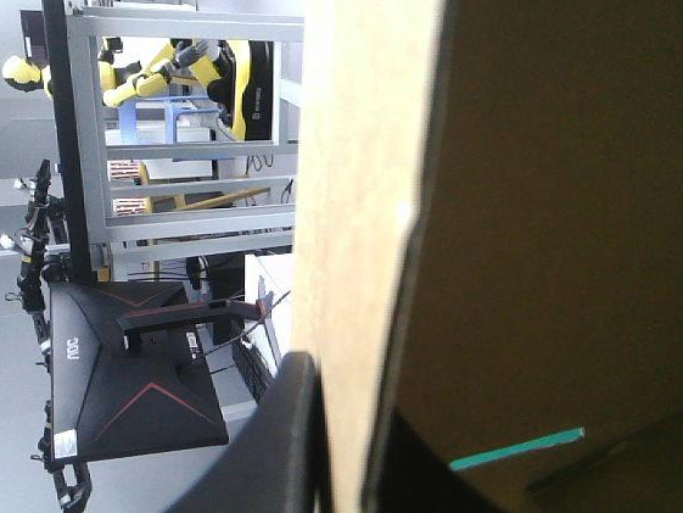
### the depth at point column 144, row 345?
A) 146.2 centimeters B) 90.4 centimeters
B

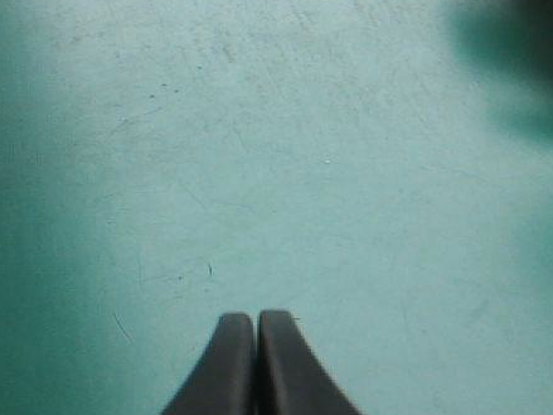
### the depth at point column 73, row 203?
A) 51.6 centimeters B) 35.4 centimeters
B

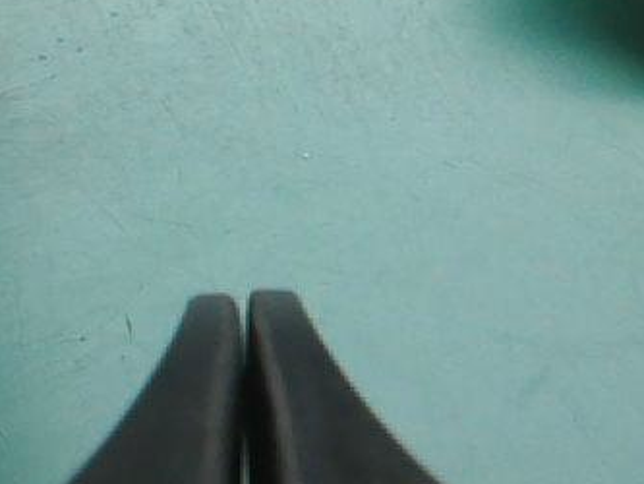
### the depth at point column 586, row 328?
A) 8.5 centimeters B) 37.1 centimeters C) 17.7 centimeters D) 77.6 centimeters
B

